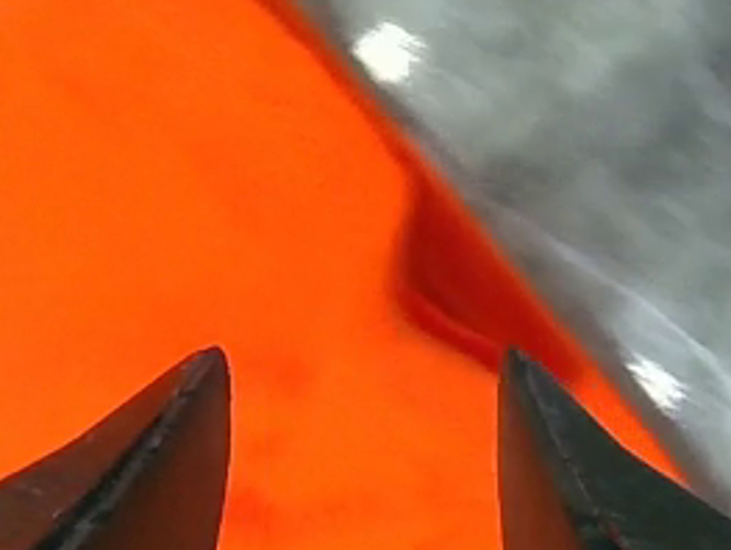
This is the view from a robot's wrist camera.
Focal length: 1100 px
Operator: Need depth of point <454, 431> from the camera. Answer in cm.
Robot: 19.7 cm
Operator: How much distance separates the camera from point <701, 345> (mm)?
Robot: 179 mm
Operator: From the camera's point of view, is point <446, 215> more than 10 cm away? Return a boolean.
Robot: true
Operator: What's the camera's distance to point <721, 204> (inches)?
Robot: 6.7 in
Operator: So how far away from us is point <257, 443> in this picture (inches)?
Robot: 8.2 in
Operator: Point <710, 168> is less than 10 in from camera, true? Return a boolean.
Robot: true
